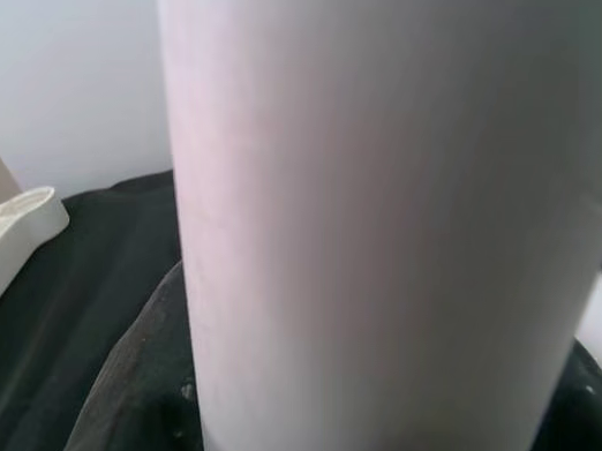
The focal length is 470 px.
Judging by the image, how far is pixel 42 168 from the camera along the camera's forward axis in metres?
0.51

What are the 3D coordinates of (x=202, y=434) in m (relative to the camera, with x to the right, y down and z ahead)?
(-0.013, 0.028, 0.064)

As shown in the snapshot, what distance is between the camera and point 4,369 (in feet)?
0.76

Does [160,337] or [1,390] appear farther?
[1,390]

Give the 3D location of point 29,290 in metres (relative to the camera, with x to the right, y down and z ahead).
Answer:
(-0.180, 0.043, 0.304)

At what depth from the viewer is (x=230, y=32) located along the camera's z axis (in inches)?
1.79

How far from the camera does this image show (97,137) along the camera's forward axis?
49.6 centimetres

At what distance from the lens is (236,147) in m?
0.05

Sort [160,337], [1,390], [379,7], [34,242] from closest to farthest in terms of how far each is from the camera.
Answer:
[379,7], [160,337], [1,390], [34,242]

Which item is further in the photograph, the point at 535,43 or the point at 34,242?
the point at 34,242

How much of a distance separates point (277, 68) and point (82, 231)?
14.55 inches

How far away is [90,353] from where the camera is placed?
0.747 feet

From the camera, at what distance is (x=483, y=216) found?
4.9cm

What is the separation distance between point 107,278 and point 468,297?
274 mm

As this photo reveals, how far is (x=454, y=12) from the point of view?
0.134ft

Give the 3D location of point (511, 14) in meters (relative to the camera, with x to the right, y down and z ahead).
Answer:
(0.019, -0.019, 0.041)

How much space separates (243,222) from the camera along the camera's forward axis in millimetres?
52

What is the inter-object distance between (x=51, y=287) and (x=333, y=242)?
299mm

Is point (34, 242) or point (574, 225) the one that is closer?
point (574, 225)

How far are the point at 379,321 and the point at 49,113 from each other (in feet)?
1.73

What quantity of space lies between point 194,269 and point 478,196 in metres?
0.04

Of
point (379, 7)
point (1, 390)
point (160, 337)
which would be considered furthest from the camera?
point (1, 390)

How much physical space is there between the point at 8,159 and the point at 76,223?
0.20 metres
